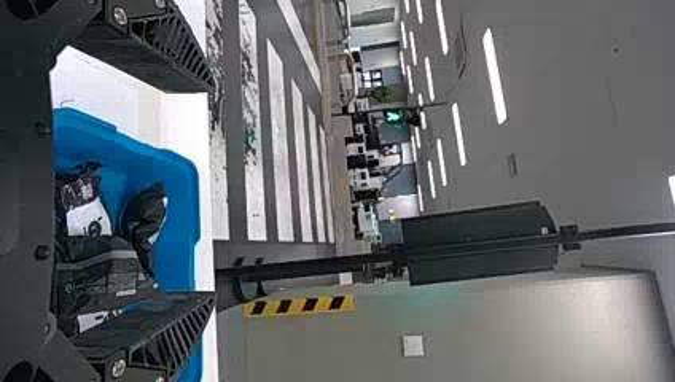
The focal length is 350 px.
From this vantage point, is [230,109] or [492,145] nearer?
[230,109]

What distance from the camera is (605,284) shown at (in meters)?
2.135

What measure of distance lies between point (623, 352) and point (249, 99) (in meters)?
3.240

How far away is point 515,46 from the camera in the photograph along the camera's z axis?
383.8 centimetres

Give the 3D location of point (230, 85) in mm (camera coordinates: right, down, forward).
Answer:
(-879, -813, 2684)

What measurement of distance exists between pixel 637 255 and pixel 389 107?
5.634m

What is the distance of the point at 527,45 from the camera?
3.557 meters

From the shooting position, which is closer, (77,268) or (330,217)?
(77,268)

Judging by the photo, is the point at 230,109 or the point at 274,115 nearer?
the point at 230,109

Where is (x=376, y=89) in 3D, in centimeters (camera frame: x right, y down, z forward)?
(74.4, -221.0, 766.5)

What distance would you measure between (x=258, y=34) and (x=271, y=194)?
1.665 meters

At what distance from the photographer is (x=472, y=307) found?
2244 mm

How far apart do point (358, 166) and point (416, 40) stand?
9.639 feet

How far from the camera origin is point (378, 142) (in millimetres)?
7982

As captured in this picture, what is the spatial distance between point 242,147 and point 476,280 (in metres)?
2.045

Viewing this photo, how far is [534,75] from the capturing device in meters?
3.498

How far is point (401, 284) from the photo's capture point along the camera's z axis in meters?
2.675

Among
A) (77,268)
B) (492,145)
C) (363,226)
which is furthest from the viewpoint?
(363,226)

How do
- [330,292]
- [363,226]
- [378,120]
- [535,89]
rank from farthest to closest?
[363,226] → [378,120] → [535,89] → [330,292]

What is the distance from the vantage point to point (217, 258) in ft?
7.238

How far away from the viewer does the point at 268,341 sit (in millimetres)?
2408

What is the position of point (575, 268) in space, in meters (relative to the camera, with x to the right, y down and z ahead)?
(2.016, 0.684, 2.973)

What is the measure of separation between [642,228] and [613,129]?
120.9cm
